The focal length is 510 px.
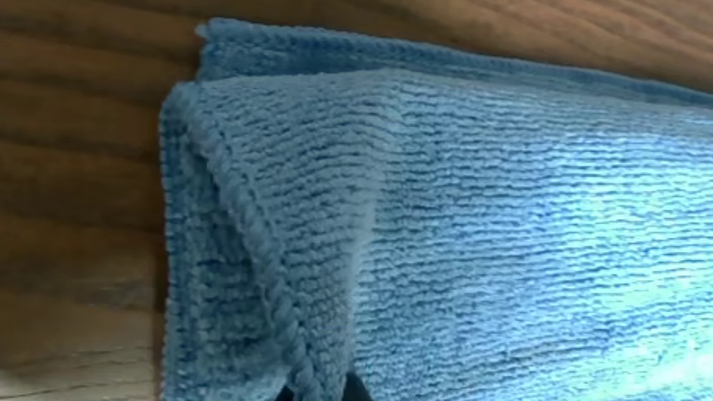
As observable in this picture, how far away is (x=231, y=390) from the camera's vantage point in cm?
11.0

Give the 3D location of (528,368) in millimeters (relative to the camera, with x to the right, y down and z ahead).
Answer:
(55, 54, 165)

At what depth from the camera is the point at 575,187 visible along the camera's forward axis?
15.4 cm

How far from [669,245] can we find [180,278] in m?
0.169

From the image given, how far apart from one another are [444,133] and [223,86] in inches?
2.16

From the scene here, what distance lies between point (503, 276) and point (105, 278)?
0.346ft

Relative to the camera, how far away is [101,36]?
0.308ft

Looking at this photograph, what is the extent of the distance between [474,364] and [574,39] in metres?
0.103

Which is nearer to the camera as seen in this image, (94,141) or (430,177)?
(94,141)

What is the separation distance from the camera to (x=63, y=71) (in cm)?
9.2

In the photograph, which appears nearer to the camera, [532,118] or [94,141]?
[94,141]

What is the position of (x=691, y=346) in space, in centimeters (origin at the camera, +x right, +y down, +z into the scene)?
(13.6, 6.0, 21.3)

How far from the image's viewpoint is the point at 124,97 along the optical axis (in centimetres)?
9.8

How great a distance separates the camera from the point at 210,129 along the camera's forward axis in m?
0.088

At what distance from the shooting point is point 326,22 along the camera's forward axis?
4.63 inches

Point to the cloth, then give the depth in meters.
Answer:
(503, 267), 0.148 meters

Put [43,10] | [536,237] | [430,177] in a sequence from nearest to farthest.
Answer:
[43,10], [430,177], [536,237]

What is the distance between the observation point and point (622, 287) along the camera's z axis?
180 mm
